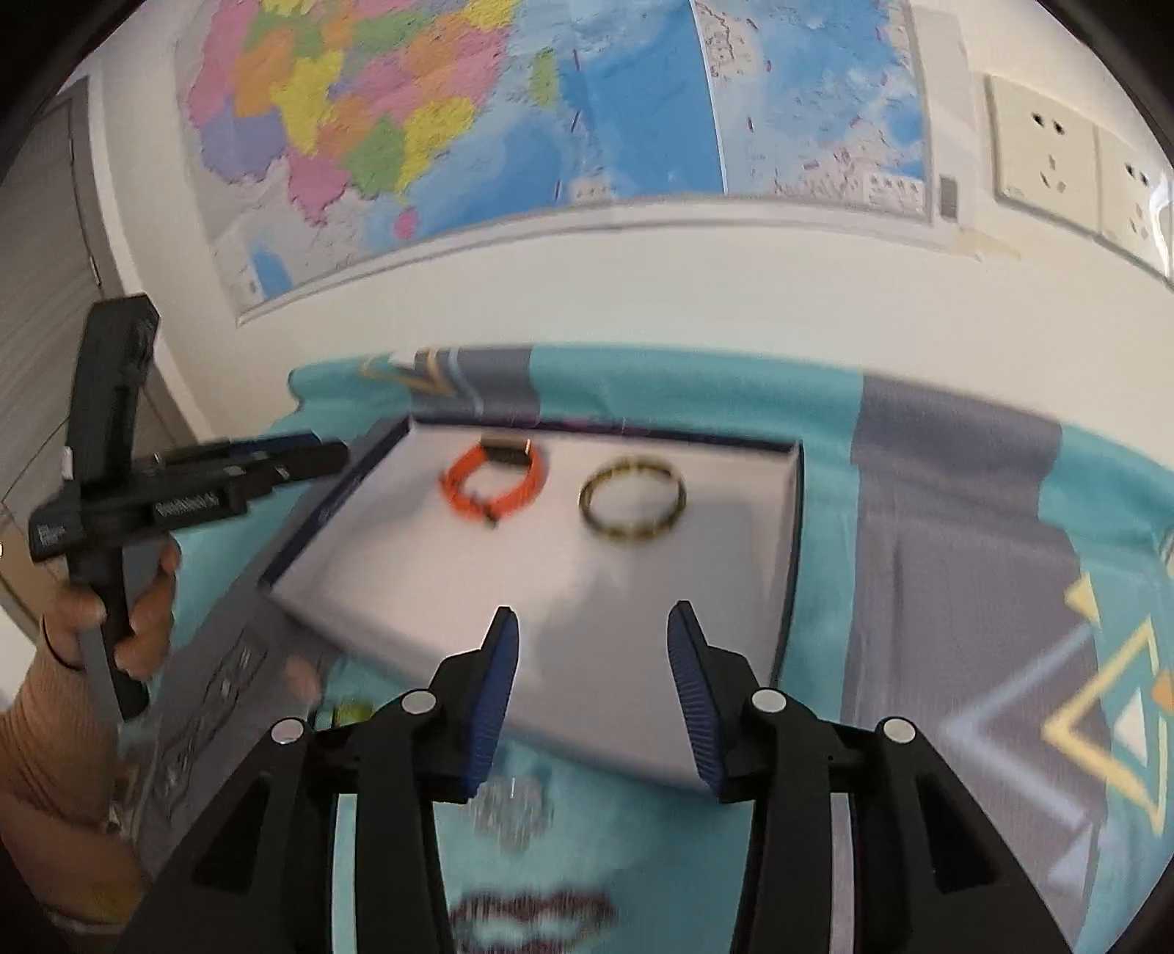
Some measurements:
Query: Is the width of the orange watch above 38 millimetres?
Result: yes
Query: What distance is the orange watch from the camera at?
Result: 295 millimetres
